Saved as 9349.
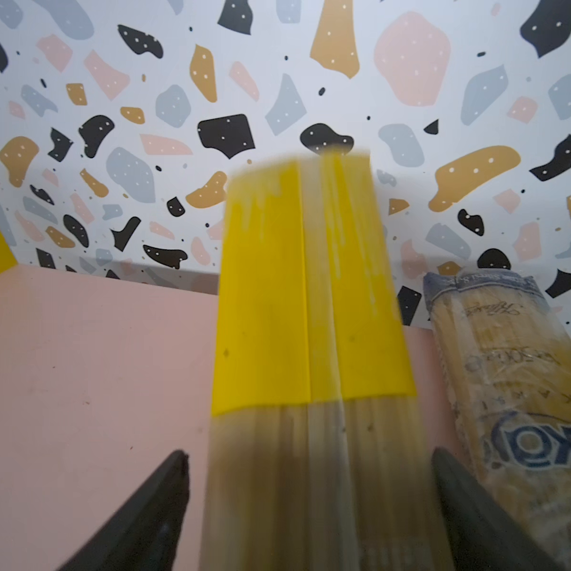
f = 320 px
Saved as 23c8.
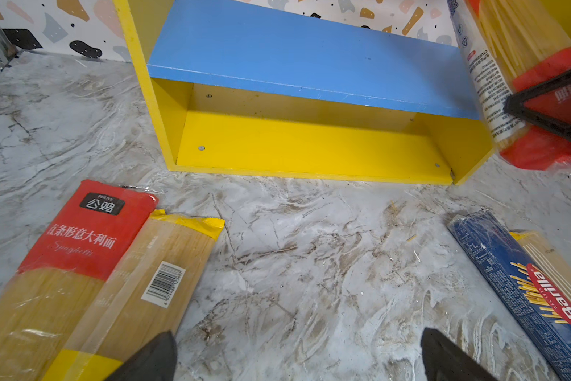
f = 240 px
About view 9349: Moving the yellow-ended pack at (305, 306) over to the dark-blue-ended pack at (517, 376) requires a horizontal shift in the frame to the right.
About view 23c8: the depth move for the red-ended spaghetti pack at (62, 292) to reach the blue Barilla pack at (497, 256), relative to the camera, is farther
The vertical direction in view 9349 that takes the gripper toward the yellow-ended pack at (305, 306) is up.
